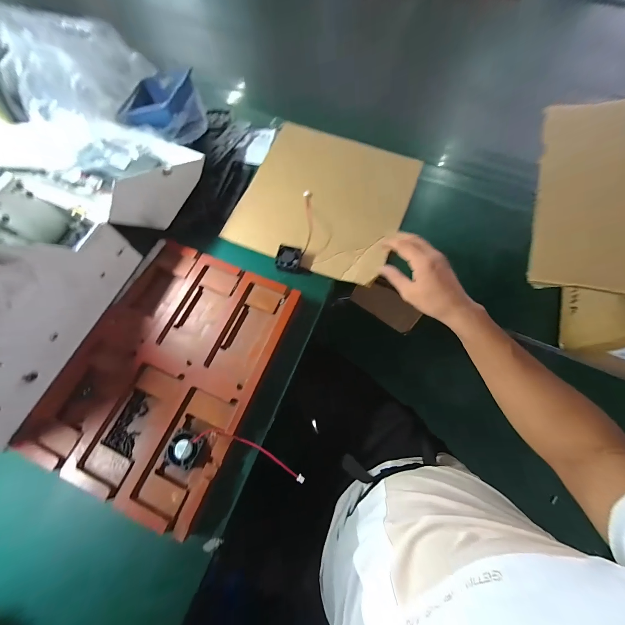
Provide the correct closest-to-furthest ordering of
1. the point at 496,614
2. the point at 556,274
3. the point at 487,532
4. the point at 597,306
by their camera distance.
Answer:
the point at 496,614
the point at 487,532
the point at 597,306
the point at 556,274

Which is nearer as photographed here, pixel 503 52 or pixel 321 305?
pixel 321 305

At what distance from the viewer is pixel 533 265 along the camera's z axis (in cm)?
45.3

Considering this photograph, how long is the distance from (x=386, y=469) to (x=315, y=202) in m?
0.49

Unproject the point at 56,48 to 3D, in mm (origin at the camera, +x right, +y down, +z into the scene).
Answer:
(-369, -381, 386)

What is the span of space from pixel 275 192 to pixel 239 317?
270 millimetres

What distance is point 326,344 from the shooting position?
0.57 m

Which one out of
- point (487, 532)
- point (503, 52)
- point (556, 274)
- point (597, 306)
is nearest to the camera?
point (487, 532)

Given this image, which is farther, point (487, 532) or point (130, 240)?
point (130, 240)

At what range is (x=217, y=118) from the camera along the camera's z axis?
1.874 ft

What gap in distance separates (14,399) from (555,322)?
0.78 meters

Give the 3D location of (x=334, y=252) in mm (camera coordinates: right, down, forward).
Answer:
(39, -105, 471)

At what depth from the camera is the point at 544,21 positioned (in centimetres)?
75.8

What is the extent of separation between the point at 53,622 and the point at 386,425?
1.696ft

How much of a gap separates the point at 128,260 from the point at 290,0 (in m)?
1.07

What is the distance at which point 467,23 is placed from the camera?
0.76 metres

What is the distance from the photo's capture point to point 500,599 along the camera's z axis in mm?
189

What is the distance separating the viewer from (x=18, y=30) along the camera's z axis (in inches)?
14.17

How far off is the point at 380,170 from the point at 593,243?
356 millimetres

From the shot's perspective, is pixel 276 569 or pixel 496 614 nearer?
pixel 496 614

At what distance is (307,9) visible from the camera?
2.876ft

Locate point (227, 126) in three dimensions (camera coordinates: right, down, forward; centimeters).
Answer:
(-18.2, -39.9, 57.4)

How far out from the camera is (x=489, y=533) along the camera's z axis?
274 mm
